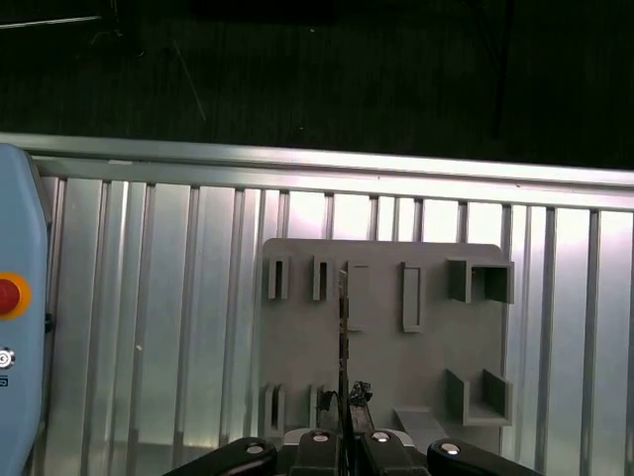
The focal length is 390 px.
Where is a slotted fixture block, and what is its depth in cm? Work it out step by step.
Position in the image: (466, 287)
Opposite edges: (448, 280), (512, 280)
Apparent size = 512 − 448 = 64 px
Physical size ≈ 5.0 cm
Depth = focal length × physical size / apparent size = 390 × 5.0 / 64 = 30.5 cm
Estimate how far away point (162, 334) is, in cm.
34.2
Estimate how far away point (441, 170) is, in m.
0.35
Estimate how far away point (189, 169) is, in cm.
34.8
